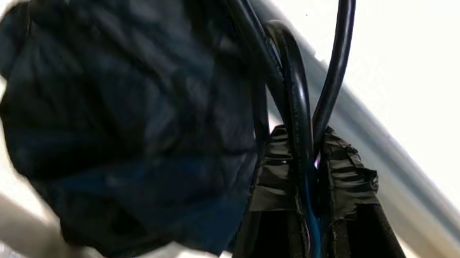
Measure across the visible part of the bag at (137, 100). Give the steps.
Physical size: about 13.0 cm
Edges: (0, 103), (253, 99)
Size in pixels = sqrt((253 - 0)^2 + (103 - 99)^2) = 253 px
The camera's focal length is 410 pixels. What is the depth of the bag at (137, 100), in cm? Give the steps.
Depth = focal length * physical size / size in pixels = 410 * 13.0 / 253 = 21.1 cm
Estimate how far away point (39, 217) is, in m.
0.27
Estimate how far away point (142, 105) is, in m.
0.20
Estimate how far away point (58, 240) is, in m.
0.26
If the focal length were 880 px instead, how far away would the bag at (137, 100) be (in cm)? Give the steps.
Depth = focal length * physical size / size in pixels = 880 * 13.0 / 253 = 45.2 cm
